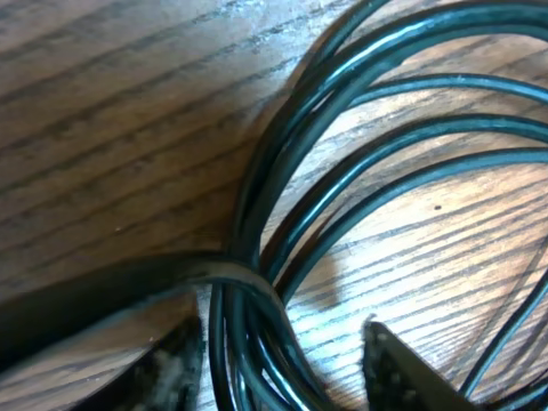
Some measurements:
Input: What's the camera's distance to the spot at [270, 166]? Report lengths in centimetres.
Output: 8.6 cm.
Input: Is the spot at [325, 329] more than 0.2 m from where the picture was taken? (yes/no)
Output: No.
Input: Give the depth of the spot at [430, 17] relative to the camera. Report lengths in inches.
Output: 3.3 in.
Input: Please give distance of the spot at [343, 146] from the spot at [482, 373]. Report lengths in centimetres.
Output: 9.8 cm.
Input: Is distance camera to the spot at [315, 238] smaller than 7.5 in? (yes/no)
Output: Yes.
